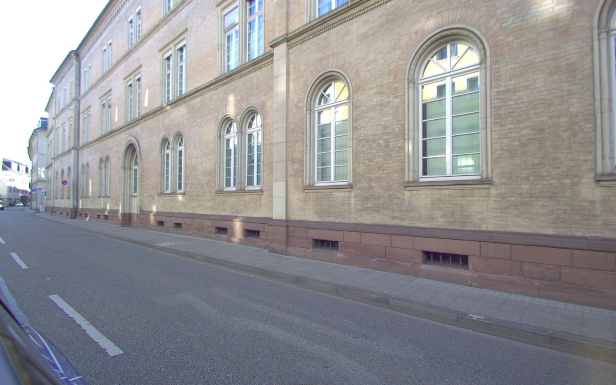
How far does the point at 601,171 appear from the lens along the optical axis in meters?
4.46

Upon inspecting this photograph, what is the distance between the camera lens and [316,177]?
8.41 meters

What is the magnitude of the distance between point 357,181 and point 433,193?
175cm

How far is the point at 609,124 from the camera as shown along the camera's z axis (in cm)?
443

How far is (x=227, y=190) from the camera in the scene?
1182cm

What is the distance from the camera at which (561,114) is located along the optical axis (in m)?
4.78

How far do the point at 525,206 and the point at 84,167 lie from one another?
30.7 metres

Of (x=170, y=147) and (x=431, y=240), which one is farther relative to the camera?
(x=170, y=147)

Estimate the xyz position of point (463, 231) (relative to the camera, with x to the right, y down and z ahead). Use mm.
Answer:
(2833, 686, 5660)

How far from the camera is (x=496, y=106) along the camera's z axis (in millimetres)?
5364

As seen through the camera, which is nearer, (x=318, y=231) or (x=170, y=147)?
(x=318, y=231)

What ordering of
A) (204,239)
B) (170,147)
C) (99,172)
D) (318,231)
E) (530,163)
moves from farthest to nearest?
1. (99,172)
2. (170,147)
3. (204,239)
4. (318,231)
5. (530,163)

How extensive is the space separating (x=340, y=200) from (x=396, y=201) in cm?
142

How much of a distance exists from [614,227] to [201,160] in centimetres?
1207

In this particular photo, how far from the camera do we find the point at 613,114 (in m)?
4.42

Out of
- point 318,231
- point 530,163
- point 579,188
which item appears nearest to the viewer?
point 579,188

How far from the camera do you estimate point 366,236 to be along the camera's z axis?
6.97 m

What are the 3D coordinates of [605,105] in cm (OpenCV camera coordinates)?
(422, -117, 446)

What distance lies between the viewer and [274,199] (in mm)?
9730

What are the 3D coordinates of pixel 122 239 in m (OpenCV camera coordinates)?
(-7.43, 1.91, 13.17)

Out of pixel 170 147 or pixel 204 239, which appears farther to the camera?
pixel 170 147

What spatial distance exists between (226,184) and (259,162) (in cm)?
202

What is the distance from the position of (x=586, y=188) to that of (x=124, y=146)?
20.8 meters
